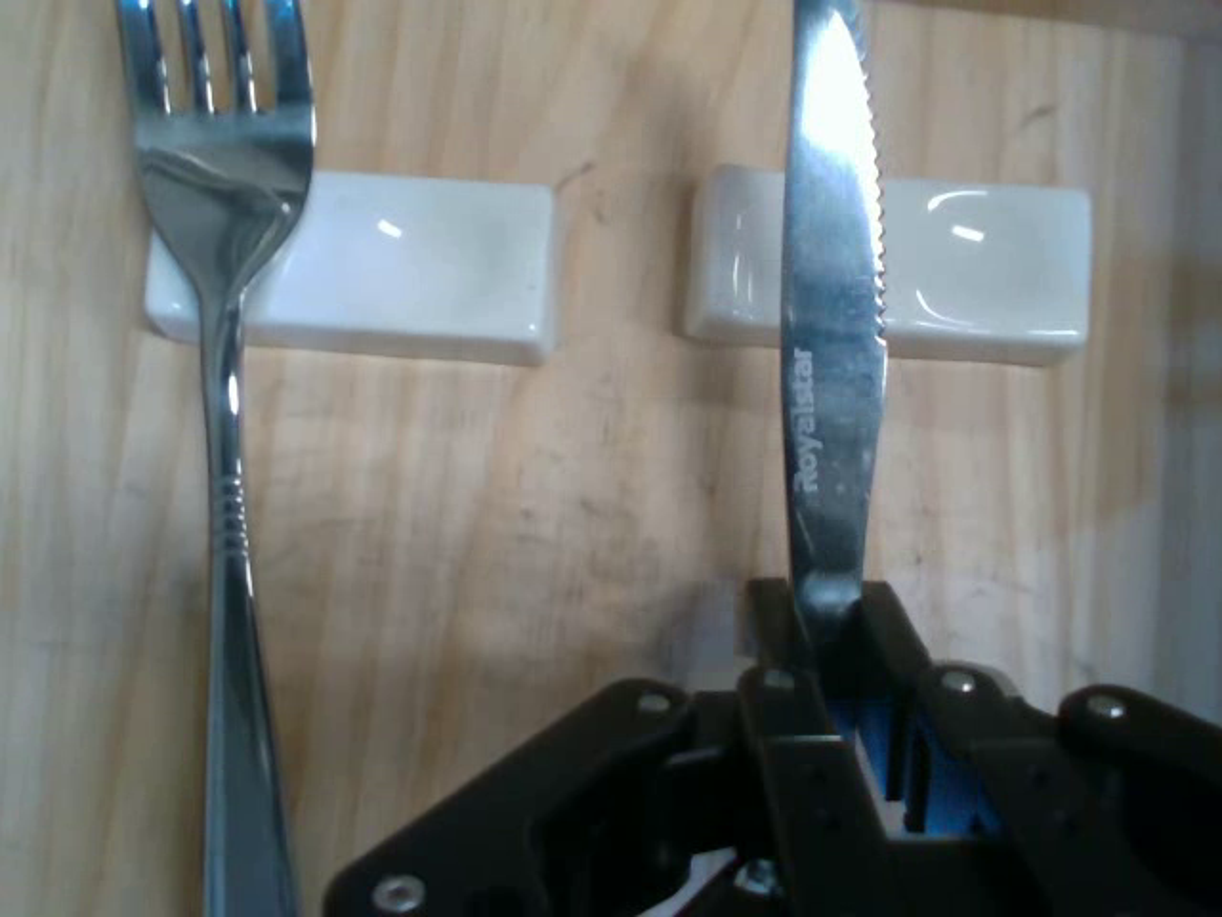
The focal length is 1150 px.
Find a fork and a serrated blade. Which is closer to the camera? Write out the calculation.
Fork: pixel (222, 172), depth ≈ 21.5 cm
Serrated blade: pixel (833, 352), depth ≈ 17.0 cm
Compare the depths: 17.0 < 21.5
Closer: serrated blade
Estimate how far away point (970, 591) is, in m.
0.23
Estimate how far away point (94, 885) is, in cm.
21.8
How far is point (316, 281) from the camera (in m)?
0.22
